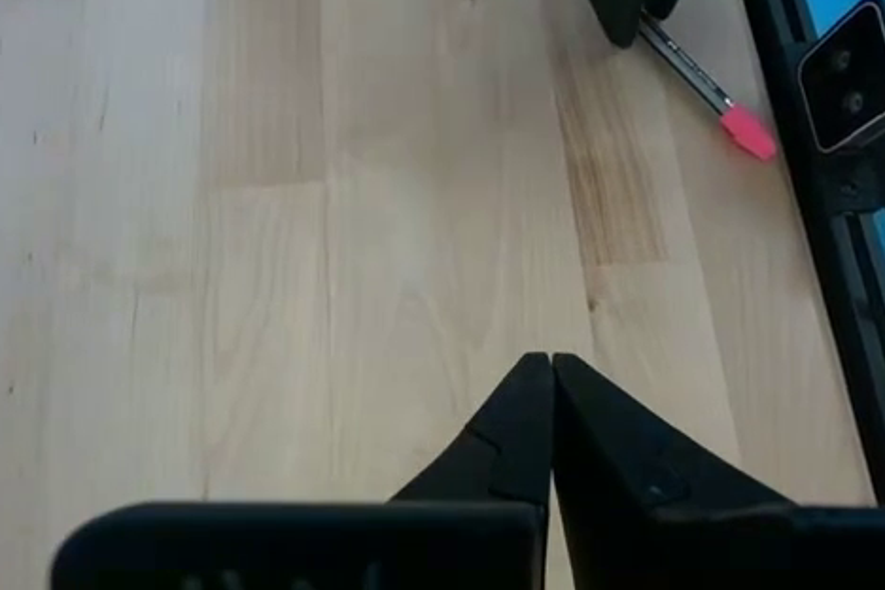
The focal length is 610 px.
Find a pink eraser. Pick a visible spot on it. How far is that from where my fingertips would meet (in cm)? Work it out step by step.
Where the fingertips would meet: pixel (550, 387), depth ≈ 11.0 cm
Pink eraser: pixel (742, 123), depth ≈ 25.5 cm
Ahead = object depth − fingertip depth = 25.5 − 11.0 = 14.5 cm
Right of the fingertips ≈ 9.4 cm
Down from the fingertips ≈ -8.5 cm
Total distance = √(ahead² + right² + down²) = √(14.5² + 9.4² + (-8.5)²) = 19.3 cm
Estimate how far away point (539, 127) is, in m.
0.25
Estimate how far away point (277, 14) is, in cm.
25.4
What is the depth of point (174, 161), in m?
0.23
